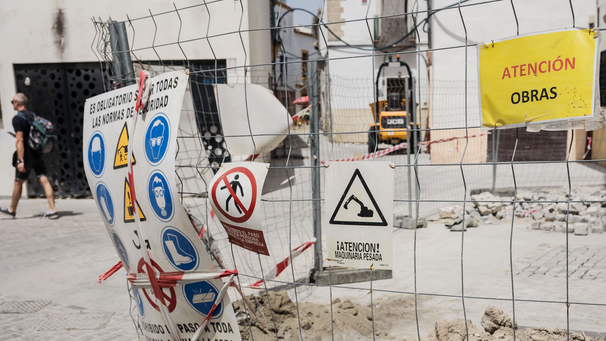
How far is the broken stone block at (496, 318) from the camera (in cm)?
314.8
